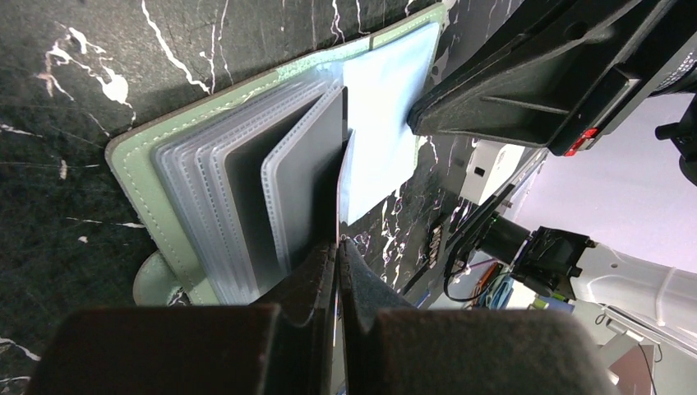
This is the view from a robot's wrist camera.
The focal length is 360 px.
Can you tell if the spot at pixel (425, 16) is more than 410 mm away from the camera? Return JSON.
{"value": false}
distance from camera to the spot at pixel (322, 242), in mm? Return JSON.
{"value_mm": 134}
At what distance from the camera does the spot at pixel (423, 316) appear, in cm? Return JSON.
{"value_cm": 3.3}
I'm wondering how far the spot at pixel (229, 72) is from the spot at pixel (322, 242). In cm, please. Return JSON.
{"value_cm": 6.6}
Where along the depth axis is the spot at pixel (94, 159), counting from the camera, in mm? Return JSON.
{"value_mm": 91}
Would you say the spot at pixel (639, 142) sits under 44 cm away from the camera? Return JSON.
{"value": false}
